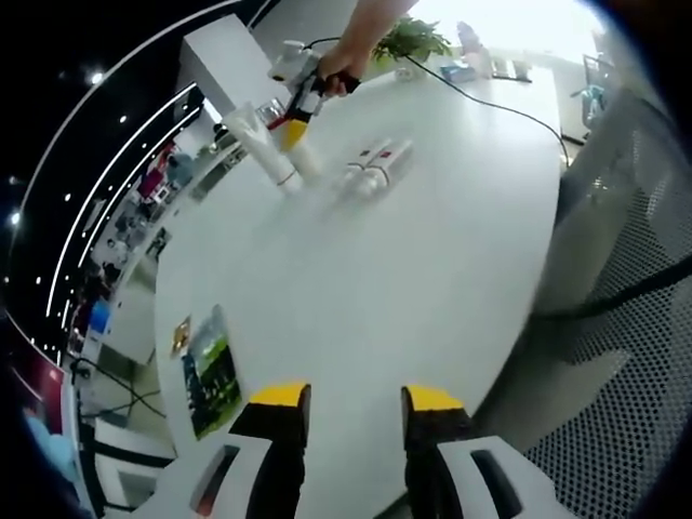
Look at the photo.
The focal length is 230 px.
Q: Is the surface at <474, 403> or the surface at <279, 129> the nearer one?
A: the surface at <474, 403>
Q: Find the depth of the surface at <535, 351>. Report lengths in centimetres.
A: 11.4 centimeters
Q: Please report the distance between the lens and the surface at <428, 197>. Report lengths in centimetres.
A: 22.9 centimeters
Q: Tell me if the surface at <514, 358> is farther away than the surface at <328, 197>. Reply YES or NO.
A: NO
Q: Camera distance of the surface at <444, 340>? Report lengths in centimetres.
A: 14.8 centimeters
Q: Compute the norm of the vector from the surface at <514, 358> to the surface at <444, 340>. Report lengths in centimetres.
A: 5.2 centimeters
